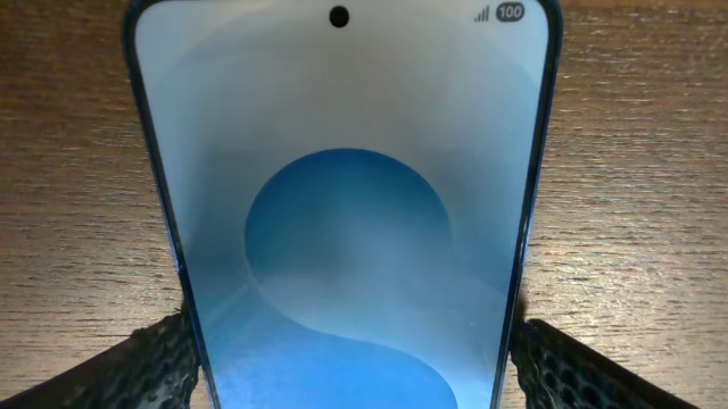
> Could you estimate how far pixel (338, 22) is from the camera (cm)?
about 6.5 cm
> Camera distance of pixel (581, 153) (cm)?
about 8.2 cm
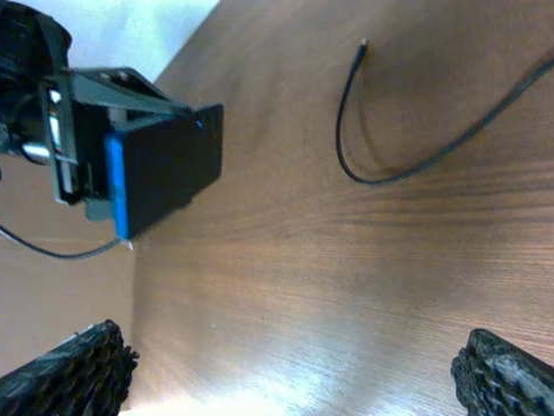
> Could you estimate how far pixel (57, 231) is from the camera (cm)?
about 87.1 cm
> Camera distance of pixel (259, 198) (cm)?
about 48.4 cm
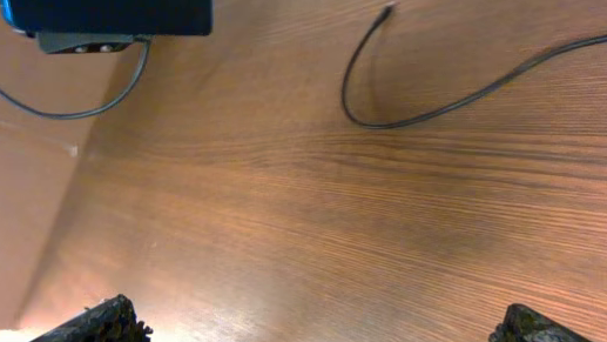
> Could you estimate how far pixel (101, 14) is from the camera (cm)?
about 25.6 cm
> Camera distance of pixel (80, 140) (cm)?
about 90.3 cm
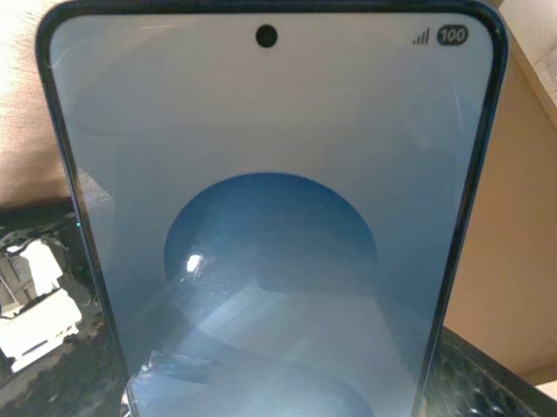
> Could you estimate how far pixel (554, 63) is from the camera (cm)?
about 67.1 cm
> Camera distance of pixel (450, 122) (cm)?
about 6.7 cm
